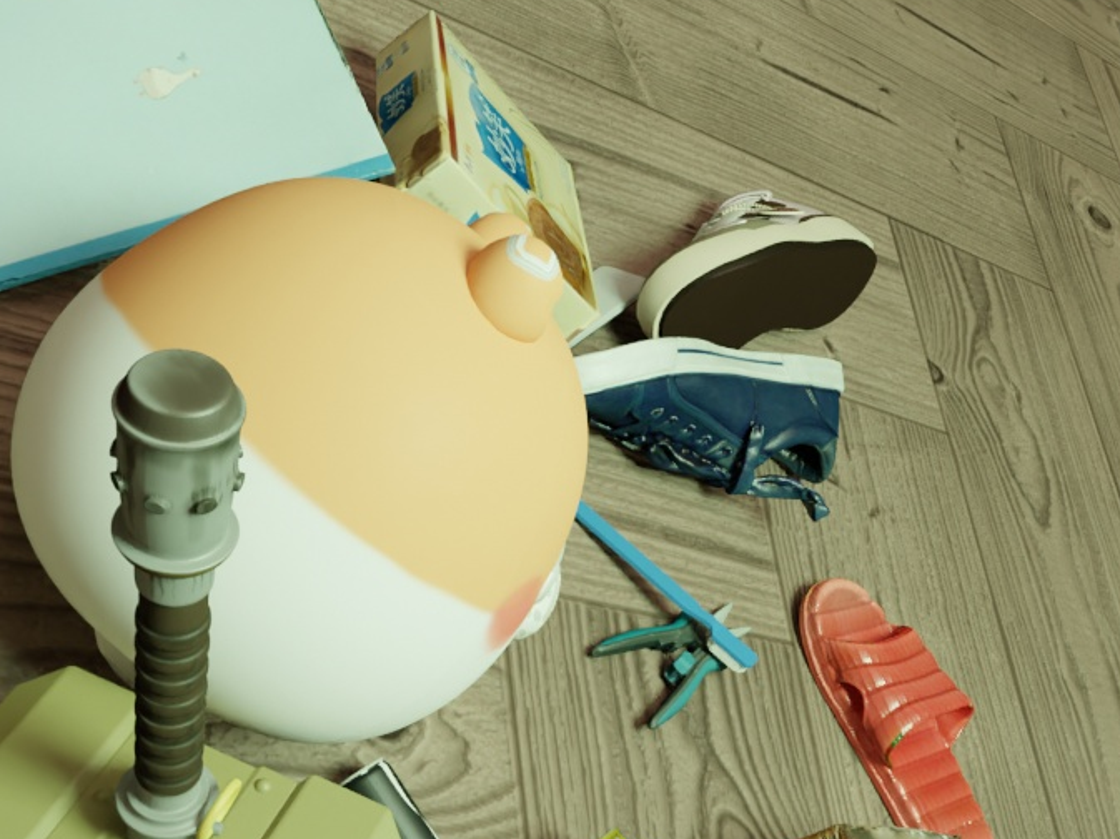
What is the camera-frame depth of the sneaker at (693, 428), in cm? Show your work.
Edge pixels: (585, 404), (840, 441)
Real size across the view ≈ 18.1 cm
Apparent size = sqrt((840 - 585)^2 + (441 - 404)^2) = 258 px
Focal length ≈ 1530 px
Distance = focal length * real size / apparent size = 1530 * 18.1 / 258 = 107.3 cm
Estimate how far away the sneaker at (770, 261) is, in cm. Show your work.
Edge pixels: (635, 303), (873, 244)
Real size across the view ≈ 19.2 cm
Apparent size = sqrt((873 - 635)^2 + (303 - 244)^2) = 245 px
Distance = focal length * real size / apparent size = 1530 * 19.2 / 245 = 119.9 cm
